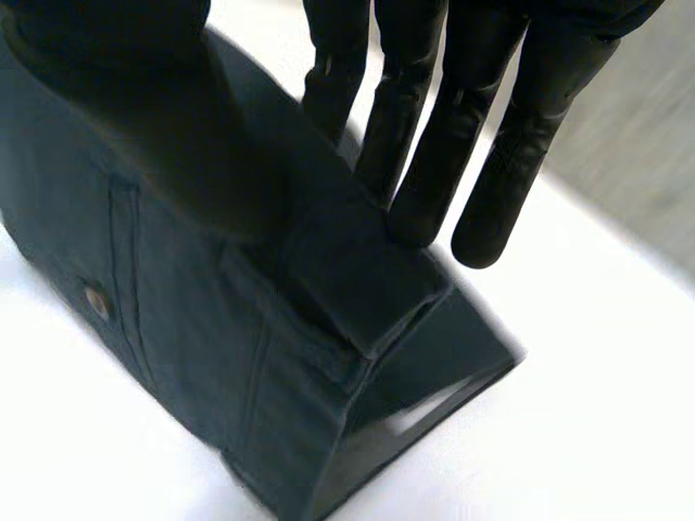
What's the distance from my viewpoint to point column 667, row 22?
[A] 192 millimeters
[B] 323 millimeters
[C] 542 millimeters
Answer: C
Which is nearer in depth, point column 569, row 221 or point column 484, row 279?
[A] point column 569, row 221
[B] point column 484, row 279
Answer: B
What distance is point column 527, row 246 from the camera at?
[A] 533 millimeters
[B] 252 millimeters
[C] 367 millimeters
Answer: A
What's the camera's distance to point column 644, row 147?
[A] 61 millimeters
[B] 130 millimeters
[C] 277 millimeters
[D] 593 millimeters
Answer: D
Is the camera more than 310 millimeters away from point column 646, row 385?
[A] No
[B] Yes
Answer: B
How far off is point column 655, row 151 from whoever took this picture?
[A] 1081 millimeters
[B] 318 millimeters
[C] 1994 millimeters
[D] 586 millimeters
Answer: D
